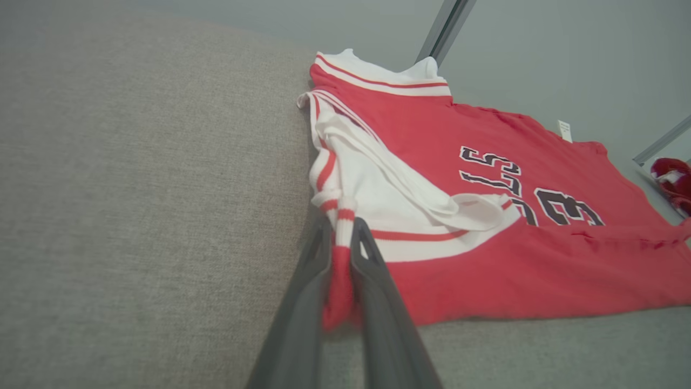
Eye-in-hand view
The point at [398, 230] has a depth from the camera of 13.5cm.
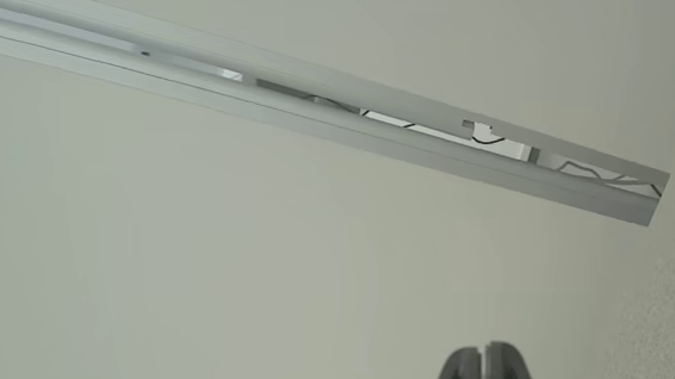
The point at [178, 339] has a depth from the camera of 81.6cm.
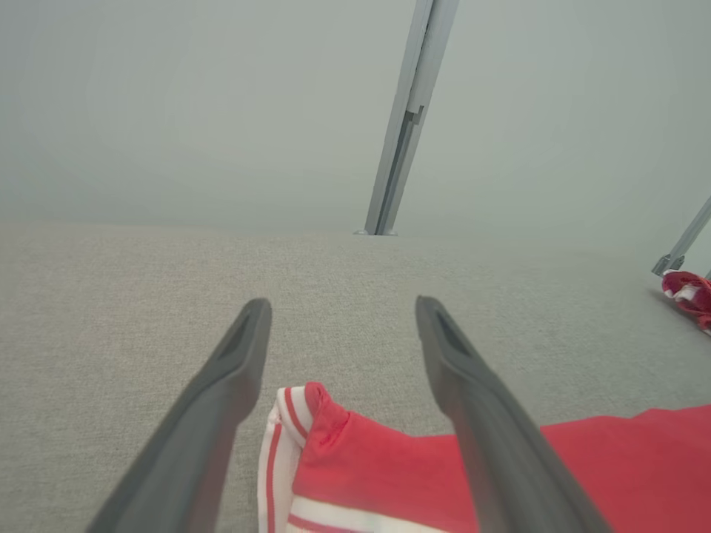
The point at [392, 178] has a depth from the camera of 75.7cm.
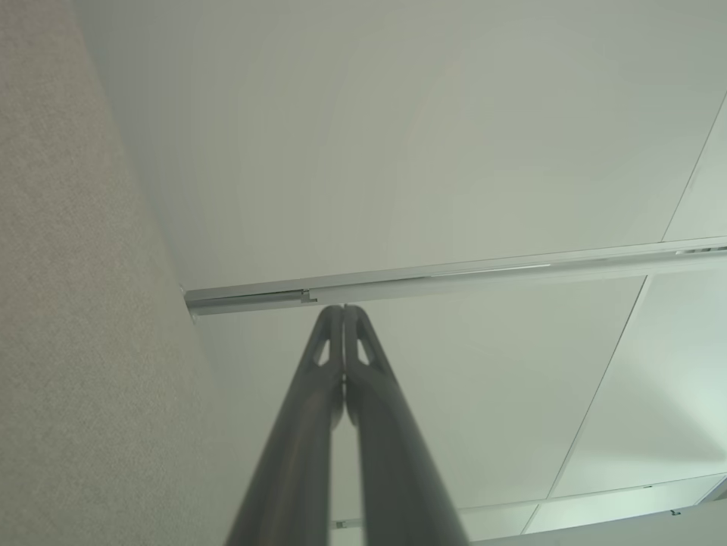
The point at [507, 494] has a depth from the camera of 124.9cm.
